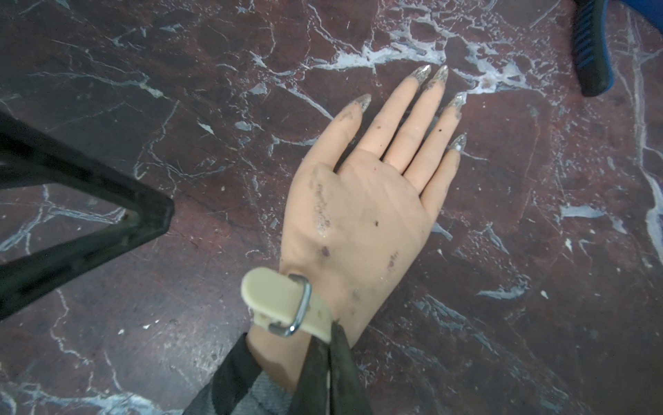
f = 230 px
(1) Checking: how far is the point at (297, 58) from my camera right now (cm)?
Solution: Approximately 19.3 cm.
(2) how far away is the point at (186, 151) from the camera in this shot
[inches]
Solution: The depth is 6.8 in.
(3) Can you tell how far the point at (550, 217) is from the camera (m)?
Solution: The depth is 0.173 m.
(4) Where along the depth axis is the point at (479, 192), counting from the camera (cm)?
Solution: Estimated at 17.5 cm.
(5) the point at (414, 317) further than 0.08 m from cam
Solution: Yep
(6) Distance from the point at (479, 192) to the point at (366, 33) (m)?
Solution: Roughly 0.154 m in a straight line.
